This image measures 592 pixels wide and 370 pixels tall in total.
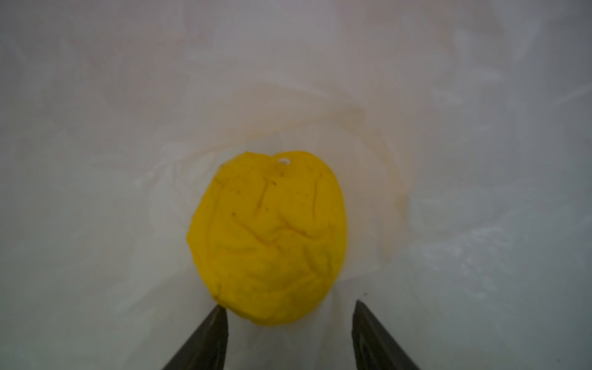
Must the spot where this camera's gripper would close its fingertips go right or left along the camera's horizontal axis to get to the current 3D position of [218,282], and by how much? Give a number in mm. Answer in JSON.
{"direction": "left", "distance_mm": 31}

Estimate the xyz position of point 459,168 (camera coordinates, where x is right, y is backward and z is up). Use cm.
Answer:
(12.1, -14.8, 1.7)

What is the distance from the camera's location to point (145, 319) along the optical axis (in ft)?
0.38

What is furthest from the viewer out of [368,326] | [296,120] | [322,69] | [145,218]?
[322,69]

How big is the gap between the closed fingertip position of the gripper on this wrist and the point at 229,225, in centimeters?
4.6

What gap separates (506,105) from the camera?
17.2cm

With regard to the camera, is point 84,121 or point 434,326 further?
point 84,121

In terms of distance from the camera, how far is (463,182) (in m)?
0.14

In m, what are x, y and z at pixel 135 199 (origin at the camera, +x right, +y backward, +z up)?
(-0.109, -0.146, -0.004)

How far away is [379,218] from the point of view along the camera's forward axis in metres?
0.14

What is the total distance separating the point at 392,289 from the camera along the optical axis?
4.67 inches

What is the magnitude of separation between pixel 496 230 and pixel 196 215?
0.581 ft

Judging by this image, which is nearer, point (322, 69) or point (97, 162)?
point (97, 162)

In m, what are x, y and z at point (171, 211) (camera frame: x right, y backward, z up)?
(-0.081, -0.142, -0.011)

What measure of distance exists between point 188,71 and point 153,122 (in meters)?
0.06

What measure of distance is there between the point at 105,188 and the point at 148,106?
7.7 centimetres

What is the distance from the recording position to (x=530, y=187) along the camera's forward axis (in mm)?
141

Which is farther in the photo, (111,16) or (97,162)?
(111,16)

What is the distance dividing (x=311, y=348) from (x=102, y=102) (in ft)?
0.82

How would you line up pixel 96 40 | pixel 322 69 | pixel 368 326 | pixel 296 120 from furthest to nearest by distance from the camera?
pixel 96 40, pixel 322 69, pixel 296 120, pixel 368 326

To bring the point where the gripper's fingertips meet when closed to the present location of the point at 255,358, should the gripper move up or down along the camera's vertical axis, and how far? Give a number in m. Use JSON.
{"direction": "down", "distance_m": 0.029}

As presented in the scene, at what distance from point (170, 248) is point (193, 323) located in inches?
1.76

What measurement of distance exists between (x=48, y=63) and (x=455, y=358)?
40.9cm

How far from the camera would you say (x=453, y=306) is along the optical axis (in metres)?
0.11

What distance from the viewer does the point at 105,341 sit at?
0.11m

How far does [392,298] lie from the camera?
11.7cm

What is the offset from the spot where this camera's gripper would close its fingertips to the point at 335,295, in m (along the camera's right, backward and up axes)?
(0.025, -0.023, -0.004)
